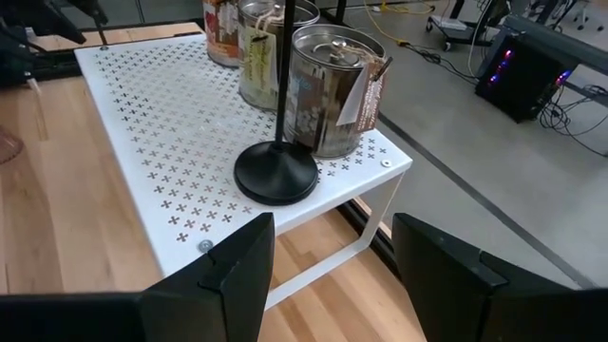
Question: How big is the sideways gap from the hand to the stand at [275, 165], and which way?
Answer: 37 mm left, more or less.

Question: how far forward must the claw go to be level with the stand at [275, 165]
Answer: About 126 mm, forward only.

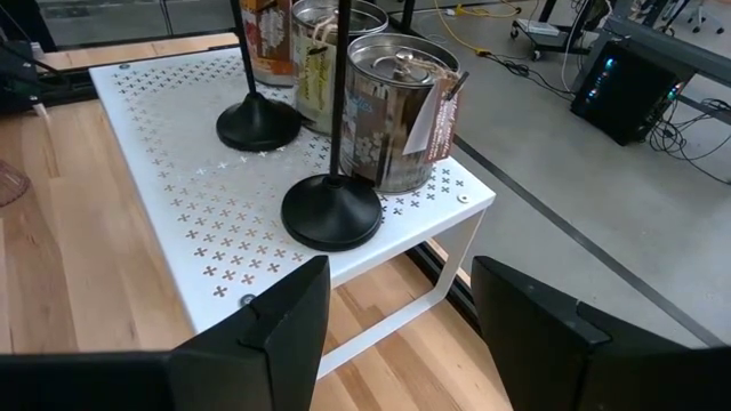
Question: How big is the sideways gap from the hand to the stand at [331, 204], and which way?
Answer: 37 mm left, more or less.

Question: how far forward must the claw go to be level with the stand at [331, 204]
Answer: About 125 mm, forward only.

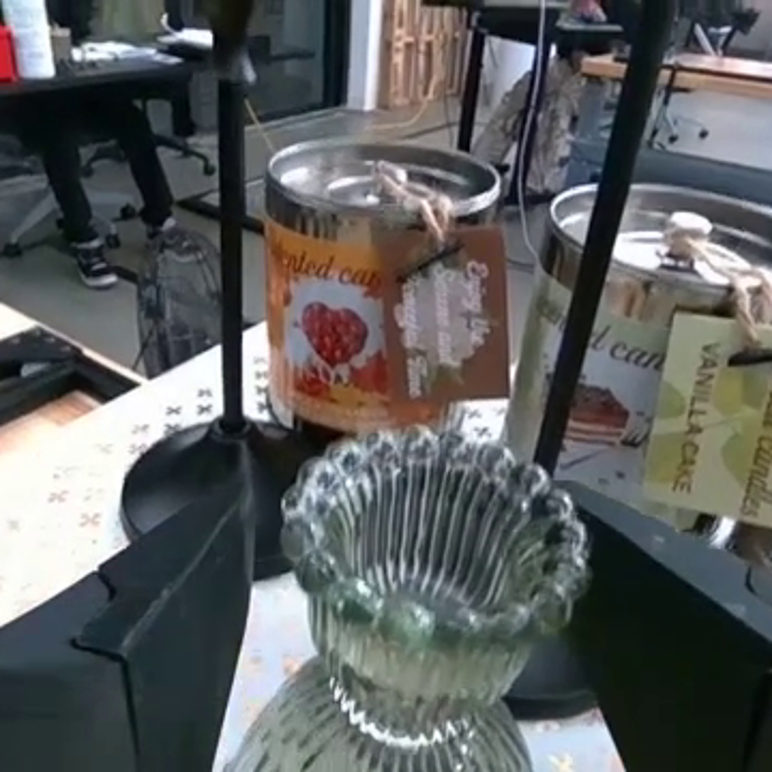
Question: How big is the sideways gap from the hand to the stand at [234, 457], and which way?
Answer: 44 mm left, more or less.

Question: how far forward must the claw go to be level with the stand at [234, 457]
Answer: About 89 mm, forward only.

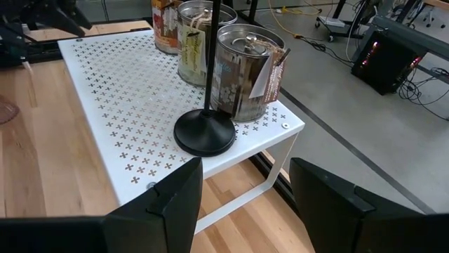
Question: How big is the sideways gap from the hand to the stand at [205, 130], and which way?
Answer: 35 mm left, more or less.

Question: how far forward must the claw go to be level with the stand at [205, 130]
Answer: About 123 mm, forward only.

